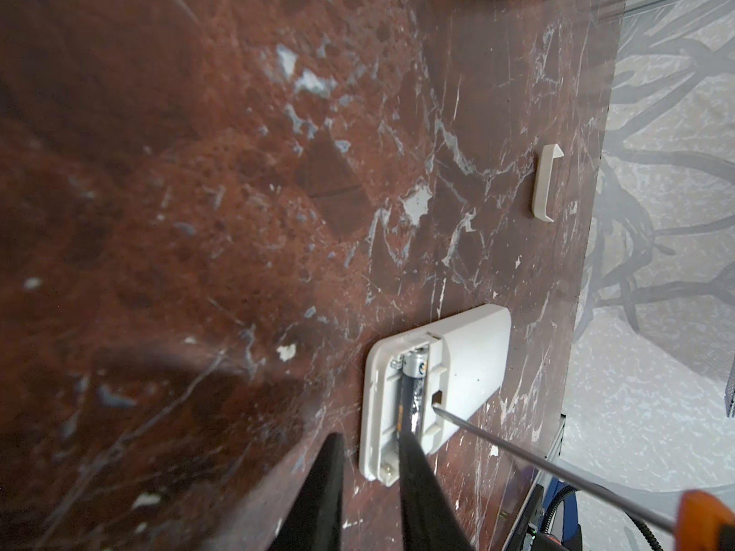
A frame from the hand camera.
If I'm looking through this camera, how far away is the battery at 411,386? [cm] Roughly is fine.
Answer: 12 cm
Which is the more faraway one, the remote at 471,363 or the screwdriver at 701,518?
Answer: the remote
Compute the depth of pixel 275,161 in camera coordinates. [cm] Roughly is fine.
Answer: 8 cm
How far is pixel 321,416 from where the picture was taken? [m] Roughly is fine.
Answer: 0.11 m
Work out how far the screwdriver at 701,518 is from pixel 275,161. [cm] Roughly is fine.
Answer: 12 cm
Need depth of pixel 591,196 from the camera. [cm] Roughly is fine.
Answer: 51 cm
